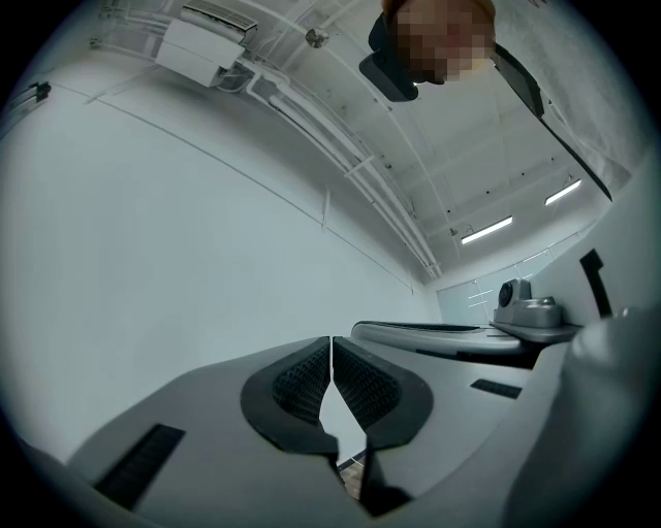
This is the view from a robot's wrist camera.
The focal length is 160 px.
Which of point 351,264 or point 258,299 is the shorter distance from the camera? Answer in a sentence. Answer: Of point 351,264 and point 258,299, the lower depth value goes to point 258,299.
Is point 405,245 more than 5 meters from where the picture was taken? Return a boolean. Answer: false
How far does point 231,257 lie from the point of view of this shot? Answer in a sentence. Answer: Point 231,257 is at a depth of 0.69 meters.
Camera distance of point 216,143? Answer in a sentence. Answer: Measured from the camera, point 216,143 is 0.74 meters away.
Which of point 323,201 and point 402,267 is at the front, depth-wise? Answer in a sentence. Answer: Depth-wise, of point 323,201 and point 402,267, the nearer is point 323,201.
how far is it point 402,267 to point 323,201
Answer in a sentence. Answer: The direct distance between point 402,267 and point 323,201 works out to 1.72 meters.
